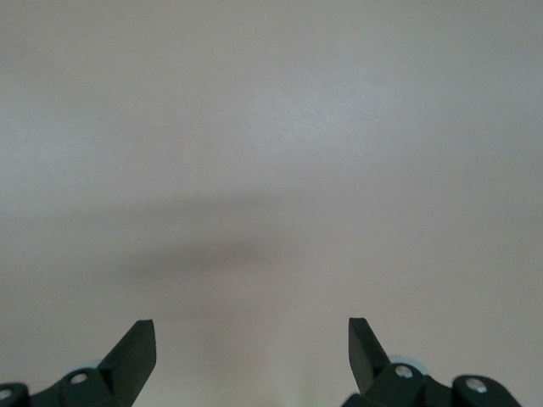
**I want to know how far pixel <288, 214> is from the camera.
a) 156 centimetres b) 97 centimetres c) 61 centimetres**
c

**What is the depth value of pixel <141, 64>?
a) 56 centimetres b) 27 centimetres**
a

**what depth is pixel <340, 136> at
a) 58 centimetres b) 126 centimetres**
a

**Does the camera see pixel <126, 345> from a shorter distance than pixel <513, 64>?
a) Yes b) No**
a

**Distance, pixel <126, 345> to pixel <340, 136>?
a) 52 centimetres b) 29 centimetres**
a

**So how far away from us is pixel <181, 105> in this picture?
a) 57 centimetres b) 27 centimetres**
a

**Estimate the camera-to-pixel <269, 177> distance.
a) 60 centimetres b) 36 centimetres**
a

